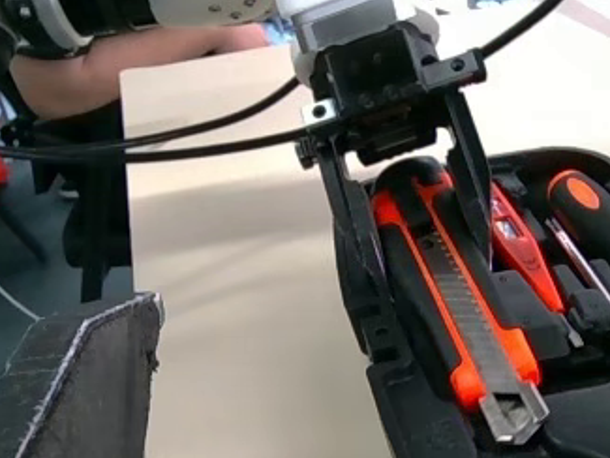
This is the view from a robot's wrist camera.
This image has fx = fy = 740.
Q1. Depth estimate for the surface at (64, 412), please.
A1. 67mm

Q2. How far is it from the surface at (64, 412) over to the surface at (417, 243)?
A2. 219mm

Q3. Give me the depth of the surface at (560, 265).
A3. 302mm

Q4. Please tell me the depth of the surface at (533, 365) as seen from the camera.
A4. 223mm

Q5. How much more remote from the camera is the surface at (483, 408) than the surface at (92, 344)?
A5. 137mm

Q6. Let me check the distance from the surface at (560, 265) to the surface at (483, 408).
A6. 110mm

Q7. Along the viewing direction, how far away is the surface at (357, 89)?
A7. 277mm

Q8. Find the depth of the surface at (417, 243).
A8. 276mm

